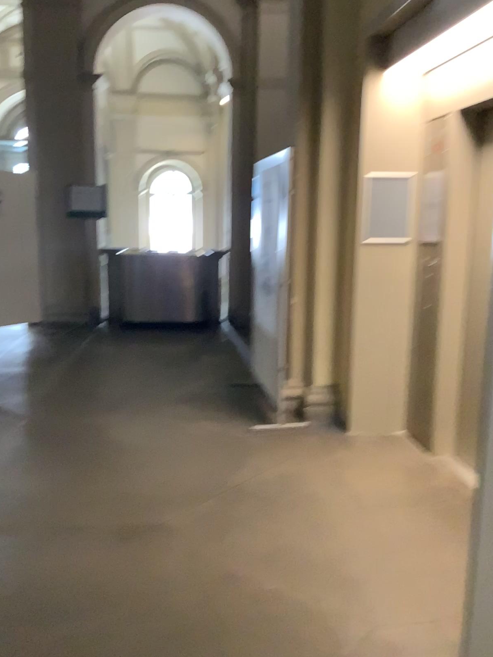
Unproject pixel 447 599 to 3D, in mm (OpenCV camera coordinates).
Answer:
(789, 1063, 2568)

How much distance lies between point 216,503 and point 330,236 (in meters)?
2.29

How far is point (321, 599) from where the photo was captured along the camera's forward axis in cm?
257

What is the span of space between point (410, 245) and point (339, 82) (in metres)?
1.27

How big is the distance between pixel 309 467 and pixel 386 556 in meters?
1.08

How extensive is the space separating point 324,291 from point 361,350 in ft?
2.07

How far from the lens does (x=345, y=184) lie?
4.66 meters

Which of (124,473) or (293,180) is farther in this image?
(293,180)

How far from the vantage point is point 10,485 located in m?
3.58

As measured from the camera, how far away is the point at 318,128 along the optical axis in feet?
15.4

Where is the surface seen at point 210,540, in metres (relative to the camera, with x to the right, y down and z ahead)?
(-0.16, 0.98, 3.01)

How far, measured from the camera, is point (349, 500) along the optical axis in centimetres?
346

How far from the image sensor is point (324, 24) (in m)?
4.62

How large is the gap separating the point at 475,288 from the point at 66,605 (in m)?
2.75

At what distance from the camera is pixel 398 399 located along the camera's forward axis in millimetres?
4586

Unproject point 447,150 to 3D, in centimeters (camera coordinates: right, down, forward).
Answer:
(121, -107, 394)

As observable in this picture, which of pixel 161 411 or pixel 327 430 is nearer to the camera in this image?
pixel 327 430

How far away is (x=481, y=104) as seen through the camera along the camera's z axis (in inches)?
141

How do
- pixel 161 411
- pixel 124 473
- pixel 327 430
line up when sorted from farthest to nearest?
pixel 161 411 → pixel 327 430 → pixel 124 473

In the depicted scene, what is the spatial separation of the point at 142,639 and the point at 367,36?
3.74 metres

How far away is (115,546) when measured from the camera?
294 cm

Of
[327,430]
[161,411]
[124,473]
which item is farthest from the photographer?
[161,411]

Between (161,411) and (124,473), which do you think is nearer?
(124,473)
